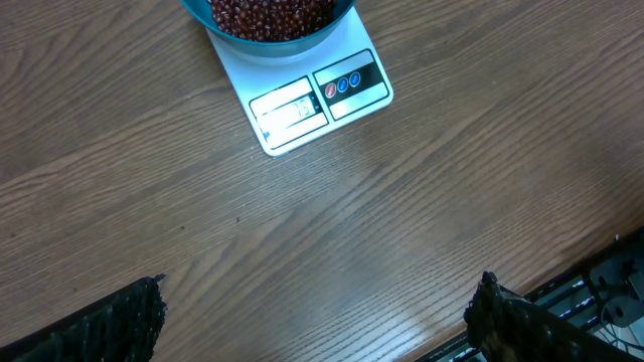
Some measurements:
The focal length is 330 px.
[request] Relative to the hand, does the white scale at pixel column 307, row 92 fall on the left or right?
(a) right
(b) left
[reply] (b) left
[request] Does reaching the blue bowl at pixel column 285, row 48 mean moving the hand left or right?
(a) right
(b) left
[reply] (b) left
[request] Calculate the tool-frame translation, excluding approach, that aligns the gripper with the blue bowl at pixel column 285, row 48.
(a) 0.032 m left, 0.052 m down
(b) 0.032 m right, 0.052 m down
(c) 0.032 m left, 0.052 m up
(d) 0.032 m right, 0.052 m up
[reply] (c) 0.032 m left, 0.052 m up
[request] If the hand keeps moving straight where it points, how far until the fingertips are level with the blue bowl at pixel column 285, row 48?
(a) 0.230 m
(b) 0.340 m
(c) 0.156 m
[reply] (a) 0.230 m
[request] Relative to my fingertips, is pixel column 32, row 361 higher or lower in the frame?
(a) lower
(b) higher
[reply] (a) lower
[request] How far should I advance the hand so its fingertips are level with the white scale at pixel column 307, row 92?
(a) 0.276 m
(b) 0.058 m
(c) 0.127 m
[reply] (a) 0.276 m
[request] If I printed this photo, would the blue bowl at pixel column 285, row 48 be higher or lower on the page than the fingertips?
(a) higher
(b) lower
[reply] (a) higher
